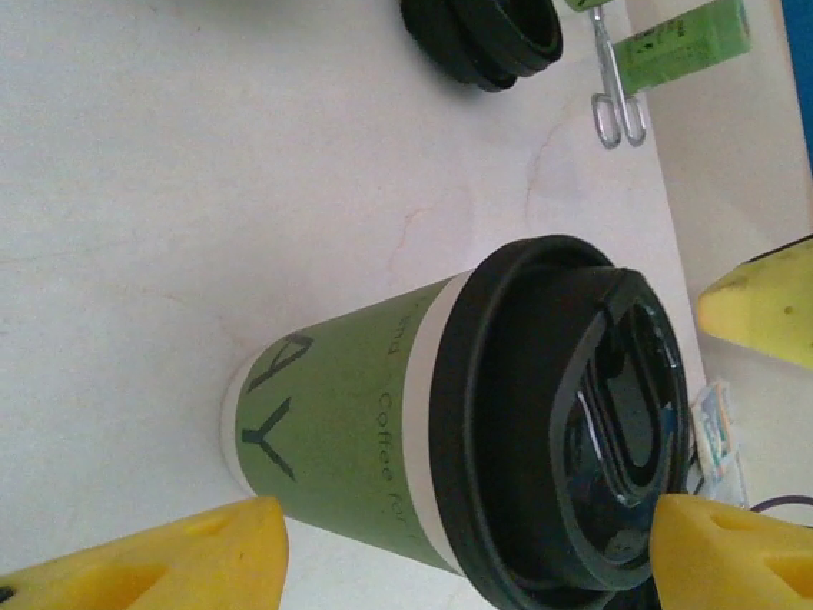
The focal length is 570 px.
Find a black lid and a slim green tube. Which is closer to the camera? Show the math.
Black lid: pixel (558, 405), depth ~ 10.3 cm
Slim green tube: pixel (710, 33), depth ~ 46.1 cm
Comparison: 10.3 < 46.1
Closer: black lid
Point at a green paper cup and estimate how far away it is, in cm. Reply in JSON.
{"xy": [387, 420], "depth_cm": 12.1}
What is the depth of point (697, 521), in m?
0.079
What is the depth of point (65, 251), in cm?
15.5
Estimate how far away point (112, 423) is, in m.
0.158
